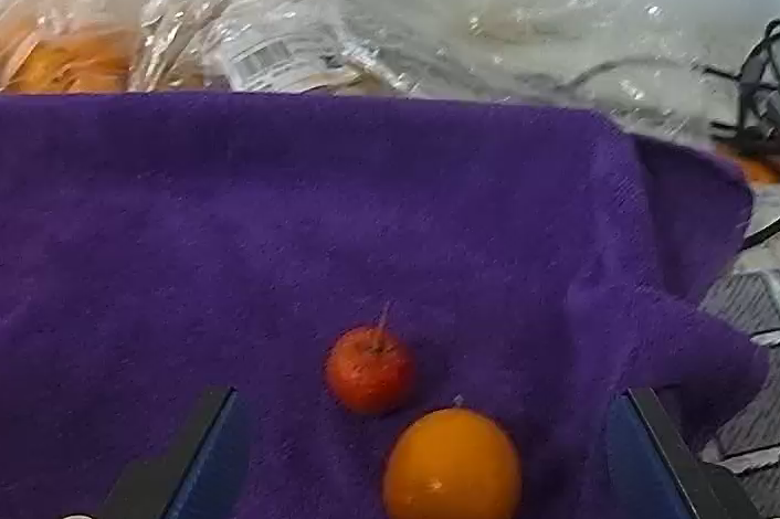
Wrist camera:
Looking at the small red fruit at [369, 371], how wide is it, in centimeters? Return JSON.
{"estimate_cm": 2.3}
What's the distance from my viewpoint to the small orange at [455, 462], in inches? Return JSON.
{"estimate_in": 5.5}
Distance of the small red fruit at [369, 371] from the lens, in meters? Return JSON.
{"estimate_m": 0.170}
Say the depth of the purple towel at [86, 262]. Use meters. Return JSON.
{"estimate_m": 0.223}
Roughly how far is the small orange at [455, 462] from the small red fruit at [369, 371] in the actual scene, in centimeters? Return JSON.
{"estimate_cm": 3.9}
